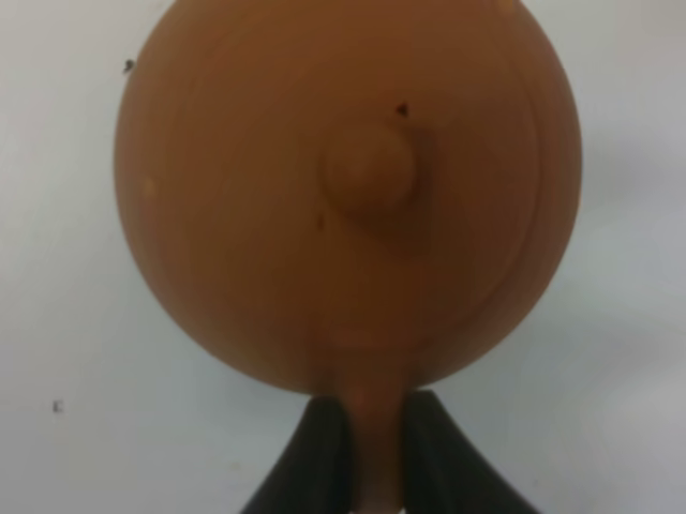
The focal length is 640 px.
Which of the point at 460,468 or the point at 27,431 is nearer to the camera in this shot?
the point at 460,468

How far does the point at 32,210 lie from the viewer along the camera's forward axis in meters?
0.218

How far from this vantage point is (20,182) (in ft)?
0.709

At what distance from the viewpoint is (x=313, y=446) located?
96 mm

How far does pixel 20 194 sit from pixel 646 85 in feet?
0.772

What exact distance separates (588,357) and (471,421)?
5.7cm

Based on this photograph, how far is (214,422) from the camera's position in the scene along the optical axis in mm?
240

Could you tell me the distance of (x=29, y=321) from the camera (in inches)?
8.73

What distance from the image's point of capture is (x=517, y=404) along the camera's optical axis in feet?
0.868

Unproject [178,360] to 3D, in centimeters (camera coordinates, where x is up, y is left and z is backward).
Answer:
(-3.6, 5.9, -23.4)

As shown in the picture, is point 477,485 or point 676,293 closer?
point 477,485

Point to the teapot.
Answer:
(348,193)

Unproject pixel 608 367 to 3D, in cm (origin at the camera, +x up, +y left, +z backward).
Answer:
(-4.5, -11.2, -27.2)

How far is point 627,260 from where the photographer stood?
0.875 feet

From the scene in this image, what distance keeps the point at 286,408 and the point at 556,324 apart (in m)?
0.115

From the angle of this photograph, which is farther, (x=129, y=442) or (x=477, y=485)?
(x=129, y=442)

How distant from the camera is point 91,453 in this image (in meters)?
0.231

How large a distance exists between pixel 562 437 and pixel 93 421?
18.4 centimetres
